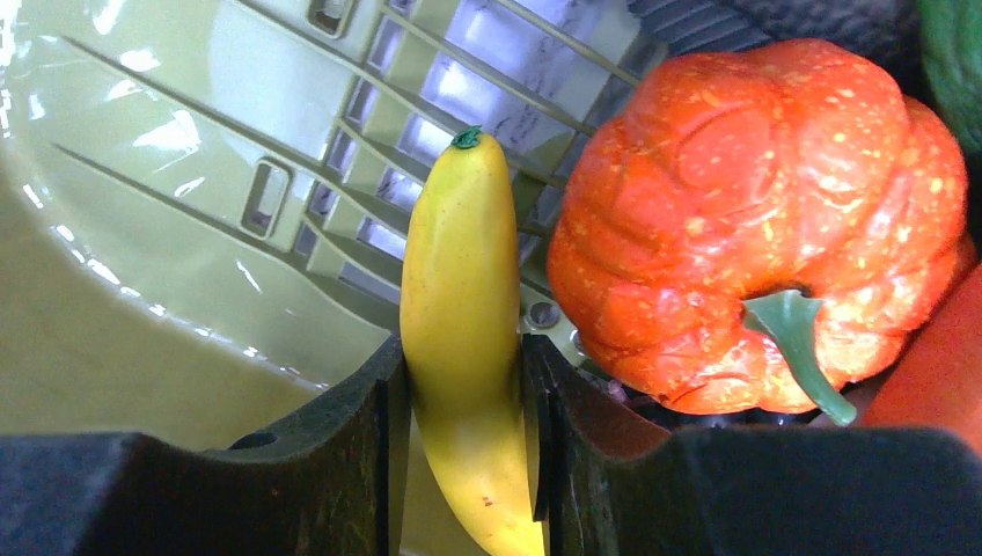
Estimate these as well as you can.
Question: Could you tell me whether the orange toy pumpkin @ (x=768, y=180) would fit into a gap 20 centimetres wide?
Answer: yep

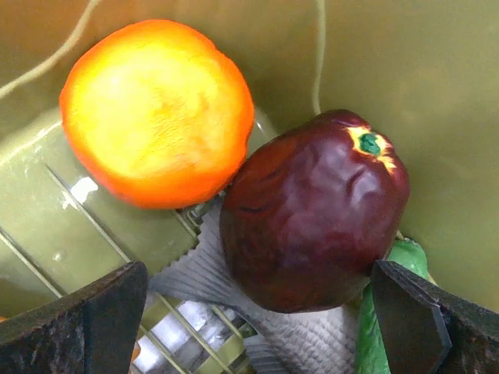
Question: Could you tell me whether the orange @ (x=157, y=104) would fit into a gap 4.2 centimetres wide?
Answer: nope

